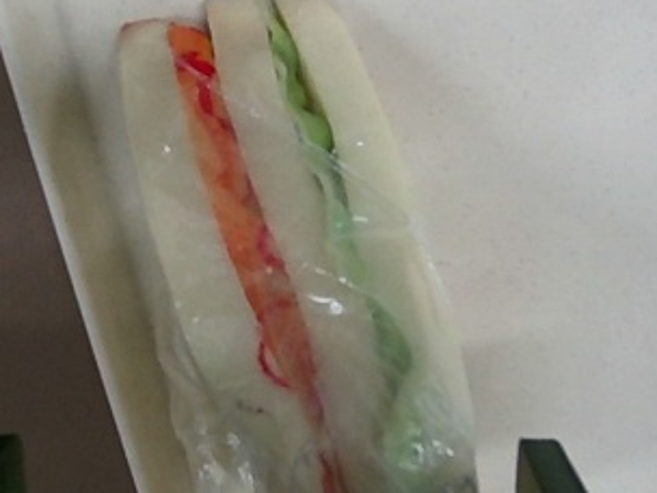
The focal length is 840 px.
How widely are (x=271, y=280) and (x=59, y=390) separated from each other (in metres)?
0.098

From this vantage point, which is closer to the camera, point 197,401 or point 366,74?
point 197,401

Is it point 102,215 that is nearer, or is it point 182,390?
point 182,390

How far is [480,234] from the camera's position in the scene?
20.5 centimetres

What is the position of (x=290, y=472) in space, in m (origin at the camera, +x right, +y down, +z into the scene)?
(-0.006, 0.037, 0.143)

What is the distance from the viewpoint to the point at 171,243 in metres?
0.159

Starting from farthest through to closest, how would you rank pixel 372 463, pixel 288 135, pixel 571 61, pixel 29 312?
pixel 29 312, pixel 571 61, pixel 288 135, pixel 372 463

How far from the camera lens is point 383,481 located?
140 mm

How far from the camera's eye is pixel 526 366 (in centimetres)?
21.8

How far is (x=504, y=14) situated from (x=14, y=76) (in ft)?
0.359

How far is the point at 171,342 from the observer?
0.162 m

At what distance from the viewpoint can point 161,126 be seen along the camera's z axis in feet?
0.552

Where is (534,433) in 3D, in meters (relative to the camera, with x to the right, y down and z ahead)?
(0.055, 0.049, 0.225)

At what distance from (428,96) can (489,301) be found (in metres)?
0.055

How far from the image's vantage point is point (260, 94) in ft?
0.559

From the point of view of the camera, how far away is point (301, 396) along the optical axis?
146mm

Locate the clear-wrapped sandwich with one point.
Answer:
(290,236)

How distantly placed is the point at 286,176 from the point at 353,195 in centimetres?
1.3
